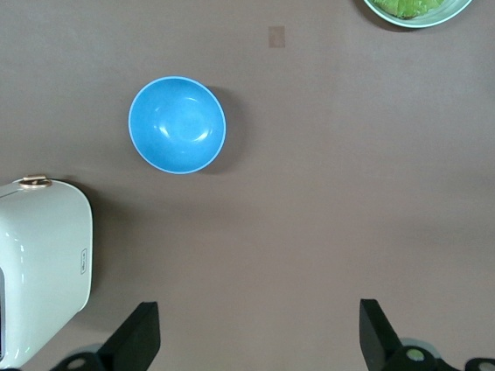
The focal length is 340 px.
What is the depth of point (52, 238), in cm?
44.7
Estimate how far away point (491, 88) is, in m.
0.519
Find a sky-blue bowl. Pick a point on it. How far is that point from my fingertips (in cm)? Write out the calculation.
Where the fingertips would meet: pixel (261, 307), depth ≈ 16.4 cm
Sky-blue bowl: pixel (176, 115), depth ≈ 50.9 cm
Ahead = object depth − fingertip depth = 50.9 − 16.4 = 34.5 cm
Right of the fingertips ≈ -15.0 cm
Down from the fingertips ≈ -15.7 cm
Distance = √(ahead² + right² + down²) = √(34.5² + (-15.0)² + (-15.7)²) = 40.8 cm
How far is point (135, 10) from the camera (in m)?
0.486
